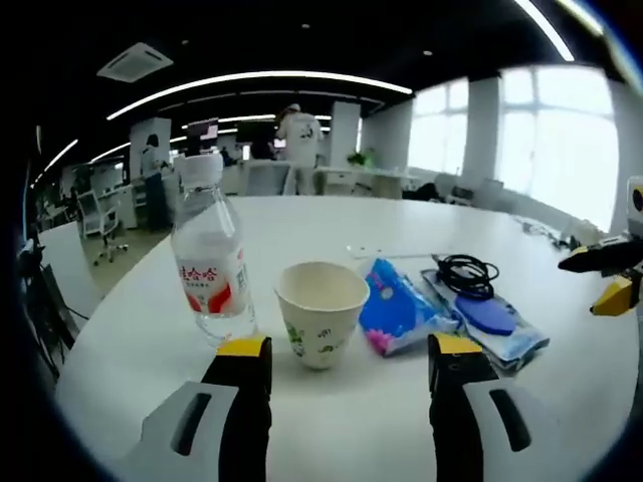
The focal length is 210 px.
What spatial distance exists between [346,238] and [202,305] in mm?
366

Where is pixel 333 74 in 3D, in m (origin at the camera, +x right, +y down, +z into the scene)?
(-0.198, -3.098, 2.901)

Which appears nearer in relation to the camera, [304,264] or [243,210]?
[304,264]

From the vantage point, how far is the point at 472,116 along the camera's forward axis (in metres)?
2.255

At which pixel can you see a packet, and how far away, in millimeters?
(502,340), 186 millimeters

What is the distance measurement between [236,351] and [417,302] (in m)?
0.197

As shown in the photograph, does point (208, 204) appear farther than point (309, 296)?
No

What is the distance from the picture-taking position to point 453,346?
0.083 m

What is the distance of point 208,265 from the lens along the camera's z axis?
119mm

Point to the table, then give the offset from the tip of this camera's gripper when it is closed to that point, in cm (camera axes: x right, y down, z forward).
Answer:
[301, 422], offset (-2.9, 8.2, -0.5)

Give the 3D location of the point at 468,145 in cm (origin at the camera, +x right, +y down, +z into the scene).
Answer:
(181.6, -149.0, 246.2)

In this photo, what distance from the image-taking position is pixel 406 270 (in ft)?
1.173

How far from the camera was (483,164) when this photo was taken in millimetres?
2280

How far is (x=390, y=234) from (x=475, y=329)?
1.121 feet

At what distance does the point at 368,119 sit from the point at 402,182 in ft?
13.138

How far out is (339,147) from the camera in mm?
5114

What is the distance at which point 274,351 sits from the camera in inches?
7.18

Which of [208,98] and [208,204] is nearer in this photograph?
[208,204]

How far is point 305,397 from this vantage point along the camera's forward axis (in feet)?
0.466
